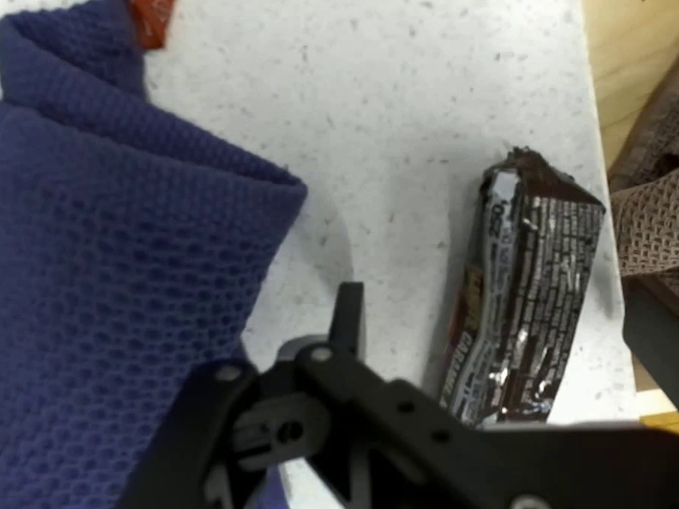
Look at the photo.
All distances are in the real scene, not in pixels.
Q1. Measure the straight-line distance from the spot at (60,19) to the spot at (442,351). Answer in a sentence.
A1. The distance is about 5.8 inches.

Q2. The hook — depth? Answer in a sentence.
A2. I can't spot any hook.

